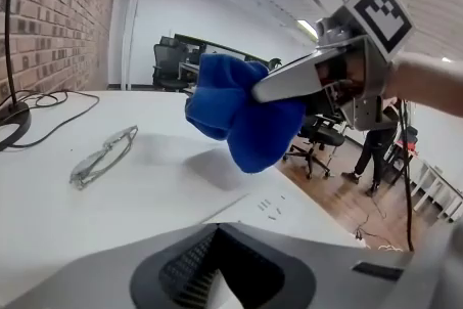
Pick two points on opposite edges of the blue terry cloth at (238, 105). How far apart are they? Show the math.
True size ≈ 13.0 cm
Endpoints: (199, 68), (286, 149)
Size in pixels = √((286 - 199)² + (149 - 68)²) = 119 px
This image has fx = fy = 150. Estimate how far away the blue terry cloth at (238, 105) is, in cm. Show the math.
Depth = focal length · true size / size in pixels = 150 · 13.0 / 119 = 16.4 cm
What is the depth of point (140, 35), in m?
2.583
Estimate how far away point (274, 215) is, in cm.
17.6
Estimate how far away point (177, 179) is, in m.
0.194
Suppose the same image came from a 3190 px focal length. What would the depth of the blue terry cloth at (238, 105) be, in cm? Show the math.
Depth = focal length · true size / size in pixels = 3190 · 13.0 / 119 = 348.5 cm
